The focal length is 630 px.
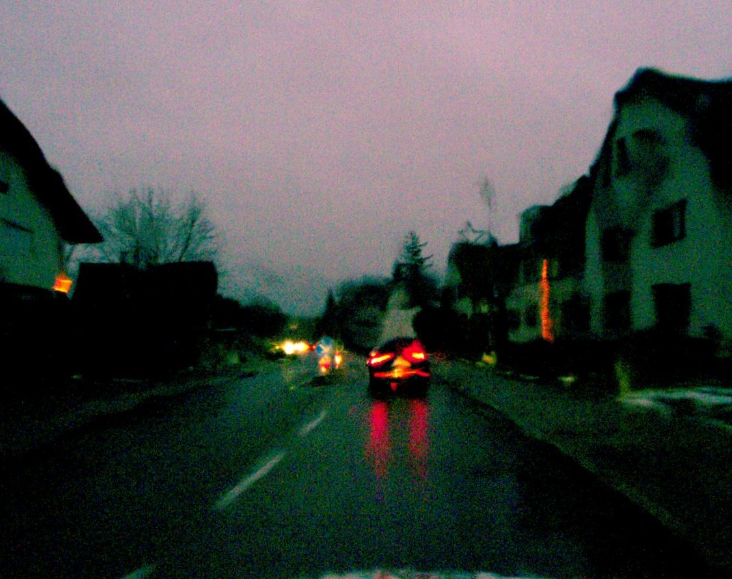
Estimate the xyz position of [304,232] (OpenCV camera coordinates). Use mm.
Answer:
(-2133, -2027, 23813)

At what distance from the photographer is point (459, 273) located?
58933 mm

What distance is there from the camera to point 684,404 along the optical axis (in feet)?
36.9

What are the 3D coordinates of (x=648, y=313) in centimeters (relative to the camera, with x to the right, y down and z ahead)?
(1075, 90, 2298)

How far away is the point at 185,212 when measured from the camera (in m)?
38.7

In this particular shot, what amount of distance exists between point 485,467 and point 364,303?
16.9 meters

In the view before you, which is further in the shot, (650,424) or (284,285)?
(284,285)

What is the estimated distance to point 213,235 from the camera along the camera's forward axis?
41.0 m

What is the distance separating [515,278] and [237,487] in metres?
37.7

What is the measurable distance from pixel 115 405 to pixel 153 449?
7422 mm

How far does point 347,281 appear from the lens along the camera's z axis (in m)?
24.1

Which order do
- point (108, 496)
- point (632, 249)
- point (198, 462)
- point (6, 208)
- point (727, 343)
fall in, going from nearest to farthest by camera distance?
point (108, 496) < point (198, 462) < point (727, 343) < point (632, 249) < point (6, 208)

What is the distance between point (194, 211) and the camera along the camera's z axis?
40820 millimetres

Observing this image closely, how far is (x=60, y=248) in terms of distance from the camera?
32.9 meters

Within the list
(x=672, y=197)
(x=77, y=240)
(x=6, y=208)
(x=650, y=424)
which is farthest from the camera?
(x=77, y=240)

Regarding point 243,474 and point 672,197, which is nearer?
point 243,474

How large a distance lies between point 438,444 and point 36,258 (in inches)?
1051

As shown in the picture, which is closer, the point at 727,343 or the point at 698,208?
the point at 727,343

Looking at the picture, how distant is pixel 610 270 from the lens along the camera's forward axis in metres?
26.3

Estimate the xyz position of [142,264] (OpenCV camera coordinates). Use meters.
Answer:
(-13.18, -1.37, 39.56)

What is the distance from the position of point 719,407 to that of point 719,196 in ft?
33.6

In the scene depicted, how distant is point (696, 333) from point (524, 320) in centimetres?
1972

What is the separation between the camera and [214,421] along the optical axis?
12.2 meters
